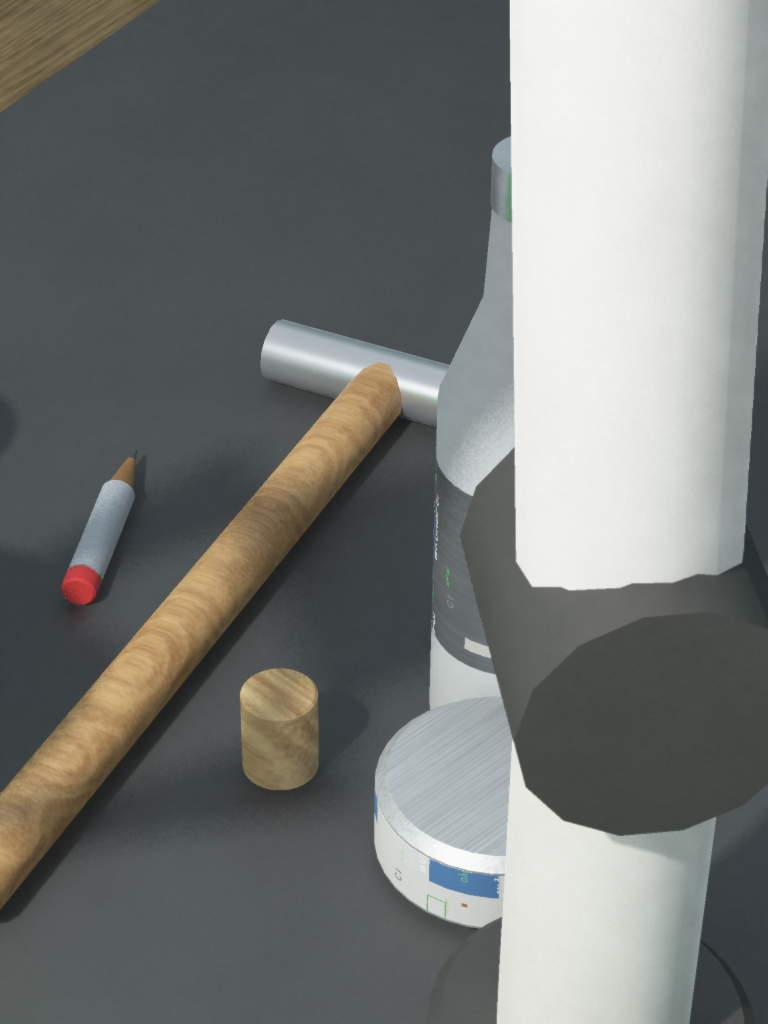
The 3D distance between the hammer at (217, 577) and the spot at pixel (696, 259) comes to 16.0 in.
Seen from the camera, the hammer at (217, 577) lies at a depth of 36.1 in.
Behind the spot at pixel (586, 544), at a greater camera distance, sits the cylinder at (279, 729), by 9.9 in.
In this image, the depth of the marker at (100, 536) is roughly 37.5 in.
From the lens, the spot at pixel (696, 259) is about 21.2 in away.
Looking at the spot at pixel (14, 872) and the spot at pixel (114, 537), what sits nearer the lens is the spot at pixel (14, 872).
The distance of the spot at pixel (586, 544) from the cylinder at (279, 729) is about 10.8 in.
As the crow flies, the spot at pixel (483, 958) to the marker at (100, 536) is 10.9 in.
